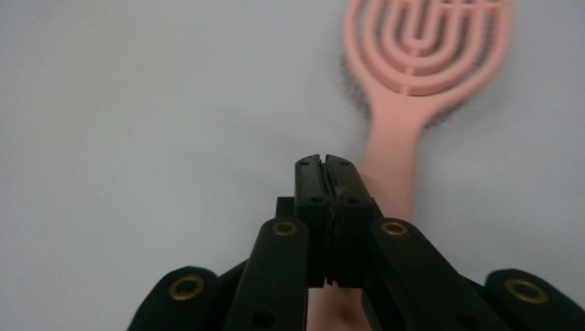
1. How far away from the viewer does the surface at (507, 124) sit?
Approximately 147 millimetres
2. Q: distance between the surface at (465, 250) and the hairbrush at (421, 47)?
Approximately 91 millimetres
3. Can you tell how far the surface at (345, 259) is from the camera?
Approximately 79 millimetres
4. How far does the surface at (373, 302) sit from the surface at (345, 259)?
Approximately 12 millimetres
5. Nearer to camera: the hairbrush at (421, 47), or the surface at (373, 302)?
The surface at (373, 302)
